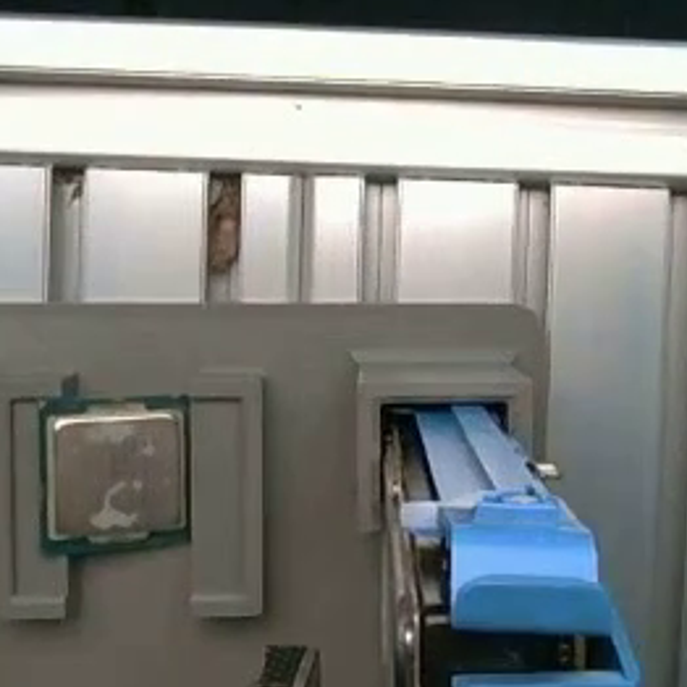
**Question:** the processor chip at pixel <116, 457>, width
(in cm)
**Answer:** 3.2 cm

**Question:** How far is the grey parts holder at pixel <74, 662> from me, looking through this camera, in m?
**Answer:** 0.258 m

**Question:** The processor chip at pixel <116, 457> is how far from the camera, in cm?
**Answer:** 24.9 cm

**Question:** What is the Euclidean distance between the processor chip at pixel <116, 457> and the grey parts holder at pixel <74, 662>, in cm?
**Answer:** 5.6 cm

